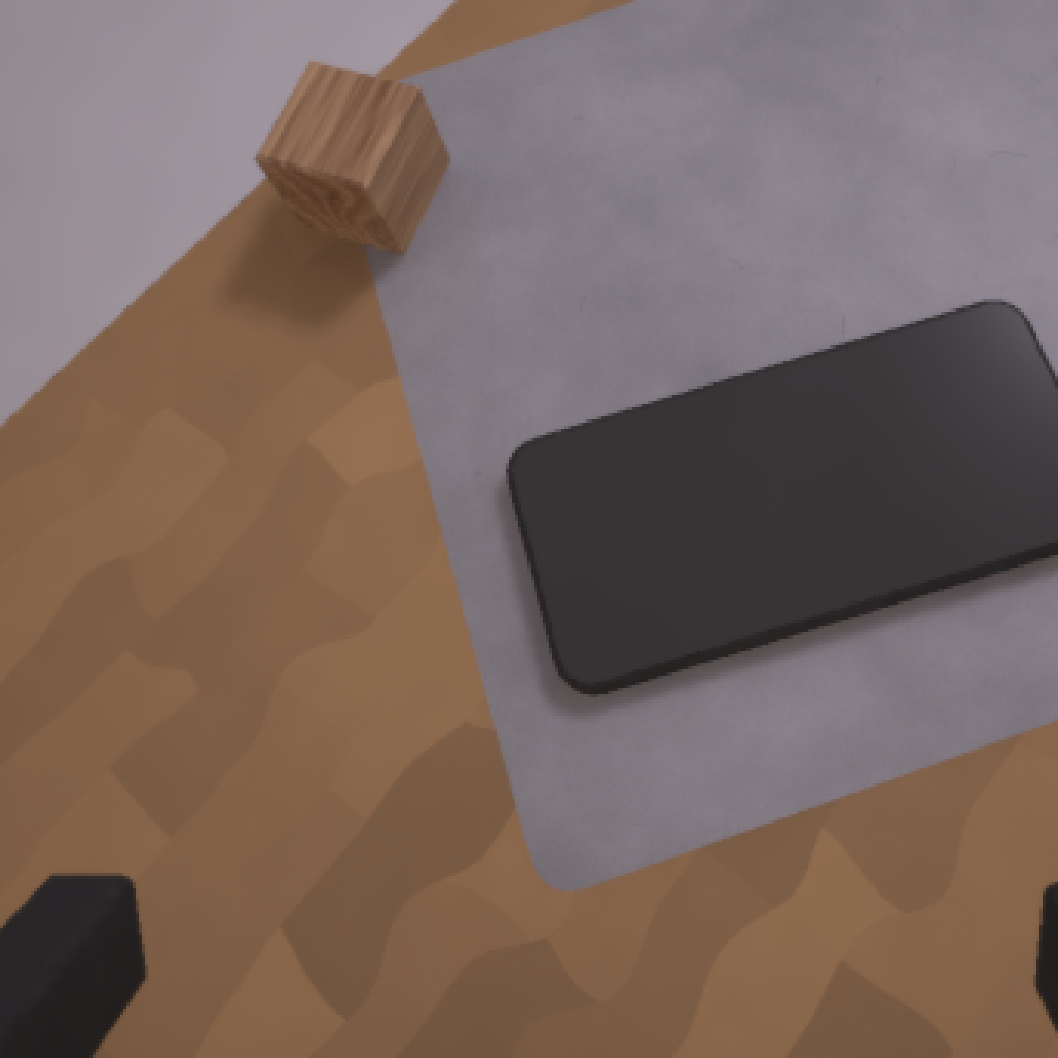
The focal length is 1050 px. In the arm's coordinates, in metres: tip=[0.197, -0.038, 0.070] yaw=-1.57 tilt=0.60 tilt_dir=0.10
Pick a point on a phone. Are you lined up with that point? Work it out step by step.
Phone: at (803, 495)
Spot straight below the gripper: (672, 894)
Gap right in the image ≈ 0.034 m
Gap up in the image ≈ 0.095 m
Image right, in the arm's axes = (cos(yaw), sin(yaw)) = (cos(-1.57), sin(-1.57)) = (0.001, -1.000)
Image up, in the arm's axes = (-sin(yaw), cos(yaw)) = (1.000, 0.001)
Move = gap right × image right + gap up × image up = 0.034 × (0.001, -1.000) + 0.095 × (1.000, 0.001) = (0.095, -0.034) m
New position = tip + move = (0.197, -0.038) + (0.095, -0.034) = (0.292, -0.072) m
Distance to move = √(0.095² + (-0.034)²) = 0.101 m
Lined up (within 0.02 m)? 0.101 ≥ 0.02, so no
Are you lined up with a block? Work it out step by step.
Block: at (356, 155)
Spot straight below the gripper: (672, 894)
Gap right in the image ≈ -0.084 m
Gap up in the image ≈ 0.186 m
Image right, in the arm's axes = (cos(yaw), sin(yaw)) = (cos(-1.57), sin(-1.57)) = (0.001, -1.000)
Image up, in the arm's axes = (-sin(yaw), cos(yaw)) = (1.000, 0.001)
Move = gap right × image right + gap up × image up = -0.084 × (0.001, -1.000) + 0.186 × (1.000, 0.001) = (0.186, 0.084) m
New position = tip + move = (0.197, -0.038) + (0.186, 0.084) = (0.383, 0.046) m
Distance to move = √(0.186² + 0.084²) = 0.204 m
Lined up (within 0.02 m)? 0.204 ≥ 0.02, so no
